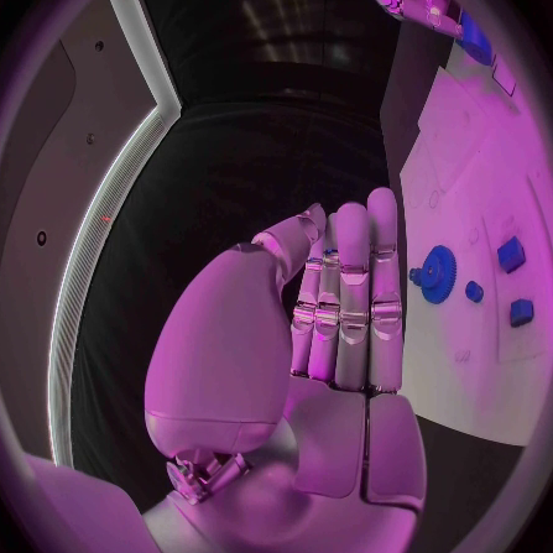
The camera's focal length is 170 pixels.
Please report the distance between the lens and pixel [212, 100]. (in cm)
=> Roughly 101cm.
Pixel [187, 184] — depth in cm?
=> 76cm.
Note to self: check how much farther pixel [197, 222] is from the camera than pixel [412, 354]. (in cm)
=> by 51cm
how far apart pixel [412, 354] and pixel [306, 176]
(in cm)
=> That's roughly 69cm.
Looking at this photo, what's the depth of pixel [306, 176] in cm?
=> Its depth is about 70cm.
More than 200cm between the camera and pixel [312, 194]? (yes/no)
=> no
